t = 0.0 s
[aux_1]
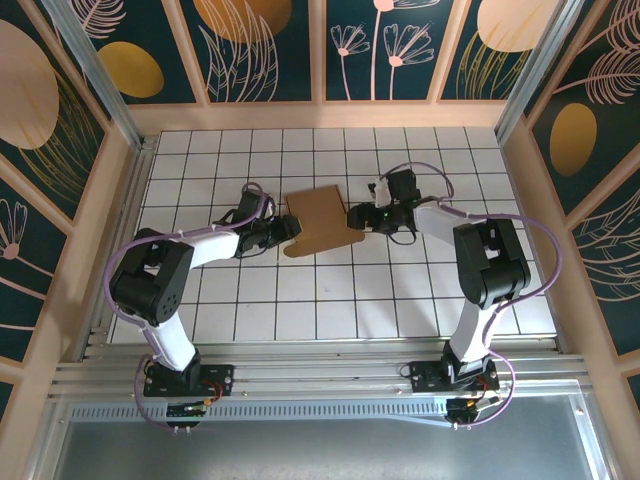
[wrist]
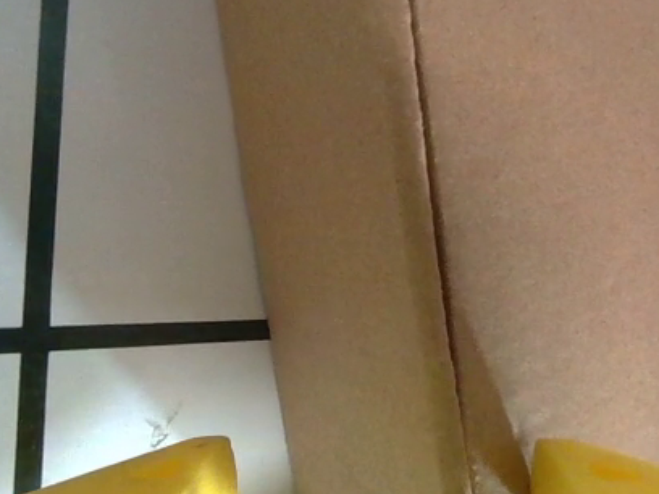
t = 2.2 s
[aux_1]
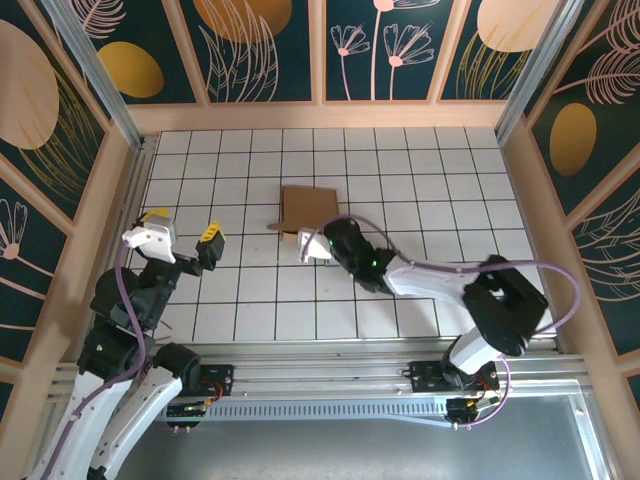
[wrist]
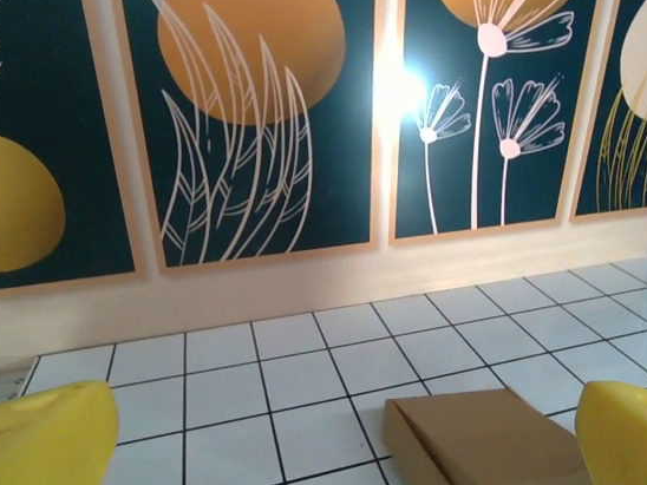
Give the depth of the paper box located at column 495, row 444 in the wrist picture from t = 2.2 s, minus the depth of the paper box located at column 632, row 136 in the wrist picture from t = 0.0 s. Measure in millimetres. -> 330 mm.
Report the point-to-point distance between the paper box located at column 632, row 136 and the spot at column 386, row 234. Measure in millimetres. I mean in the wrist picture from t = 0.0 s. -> Approx. 51 mm.
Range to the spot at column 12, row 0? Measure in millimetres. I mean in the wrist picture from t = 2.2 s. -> Approx. 508 mm.
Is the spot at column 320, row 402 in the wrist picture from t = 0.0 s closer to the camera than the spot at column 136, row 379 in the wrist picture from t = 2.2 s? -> Yes.
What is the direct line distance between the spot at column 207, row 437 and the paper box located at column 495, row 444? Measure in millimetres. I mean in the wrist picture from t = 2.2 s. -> Approx. 313 mm.
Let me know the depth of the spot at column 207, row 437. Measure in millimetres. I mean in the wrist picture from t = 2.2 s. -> Approx. 538 mm.
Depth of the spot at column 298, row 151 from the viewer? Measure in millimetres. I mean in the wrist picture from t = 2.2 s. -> Approx. 654 mm.
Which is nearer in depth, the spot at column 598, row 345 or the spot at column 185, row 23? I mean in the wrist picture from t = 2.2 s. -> The spot at column 185, row 23.
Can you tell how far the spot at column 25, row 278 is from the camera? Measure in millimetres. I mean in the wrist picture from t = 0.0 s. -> Approx. 103 mm.
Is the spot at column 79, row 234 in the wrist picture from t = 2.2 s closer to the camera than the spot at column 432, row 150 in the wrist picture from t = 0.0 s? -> No.
